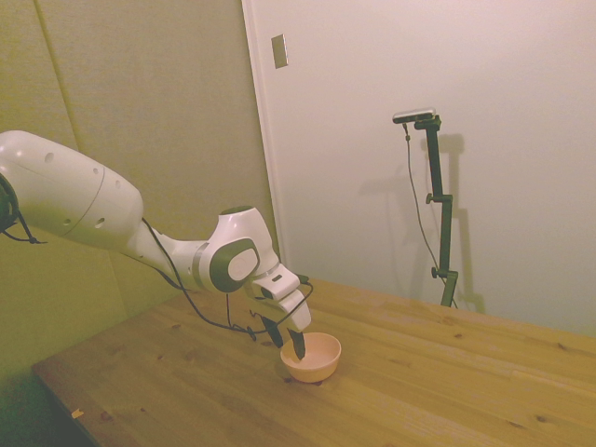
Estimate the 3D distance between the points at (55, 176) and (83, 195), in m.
0.04
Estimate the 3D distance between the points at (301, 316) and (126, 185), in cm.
38.9
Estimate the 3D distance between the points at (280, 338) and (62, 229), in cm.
53.6
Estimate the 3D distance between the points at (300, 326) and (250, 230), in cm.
20.7
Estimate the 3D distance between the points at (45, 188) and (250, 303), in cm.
49.8
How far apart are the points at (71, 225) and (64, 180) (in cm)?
6.6
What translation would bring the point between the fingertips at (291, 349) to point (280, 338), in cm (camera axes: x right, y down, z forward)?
-2.4, -1.5, 3.1
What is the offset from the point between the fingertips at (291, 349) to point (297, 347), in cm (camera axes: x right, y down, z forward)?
1.5, -2.4, -5.8
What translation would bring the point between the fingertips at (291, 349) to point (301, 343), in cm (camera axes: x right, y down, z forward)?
2.2, -3.2, -5.3
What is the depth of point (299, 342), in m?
0.76
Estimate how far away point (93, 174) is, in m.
0.46
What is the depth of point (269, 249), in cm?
71.5
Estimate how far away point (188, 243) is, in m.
0.69
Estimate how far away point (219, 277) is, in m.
0.61
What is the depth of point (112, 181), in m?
0.47
